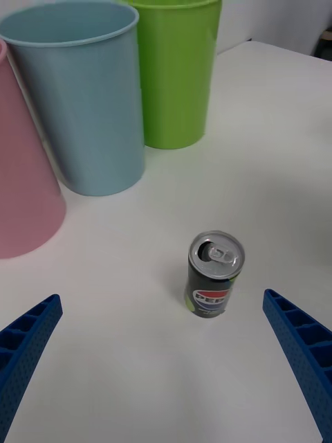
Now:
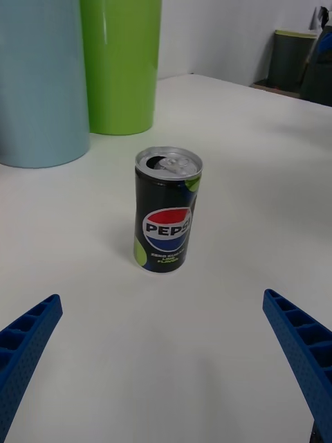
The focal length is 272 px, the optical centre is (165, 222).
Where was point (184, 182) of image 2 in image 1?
[226, 279]
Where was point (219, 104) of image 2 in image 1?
[277, 92]
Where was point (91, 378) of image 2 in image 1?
[154, 405]
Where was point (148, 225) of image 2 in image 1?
[197, 294]
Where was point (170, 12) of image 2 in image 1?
out of view
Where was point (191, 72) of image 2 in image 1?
[250, 38]
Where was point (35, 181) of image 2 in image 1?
[102, 210]
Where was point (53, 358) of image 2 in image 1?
[128, 387]
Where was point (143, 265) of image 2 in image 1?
[191, 311]
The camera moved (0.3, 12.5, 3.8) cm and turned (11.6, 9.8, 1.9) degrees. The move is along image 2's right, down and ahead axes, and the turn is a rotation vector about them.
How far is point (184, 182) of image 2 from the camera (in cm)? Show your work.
Match in image 1: (226, 279)
Lens distortion: small
Without the rotation = (226, 279) rotated by (-11.6, -9.8, -1.9) degrees = (184, 336)
Shift in y = 336 - 182 = 154 px
Pixels from centre = 336 - 222 = 114 px
Depth = (focal length · move down - pixels from centre · move ahead) / shift = (272 · 12.5 - 114 · 3.8) / 154 = (3400 - 433.2) / 154 = 2966.8 / 154 = 19.3 cm
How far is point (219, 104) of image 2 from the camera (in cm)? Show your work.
Match in image 1: (277, 92)
Lens distortion: small
Without the rotation = (277, 92) rotated by (-11.6, -9.8, -1.9) degrees = (217, 157)
Shift in y = 157 - 104 = 53 px
Pixels from centre = 157 - 222 = -65 px
Depth = (focal length · move down - pixels from centre · move ahead) / shift = (272 · 12.5 - (-65) · 3.8) / 53 = (3400 - (-247)) / 53 = 3647 / 53 = 68.8 cm
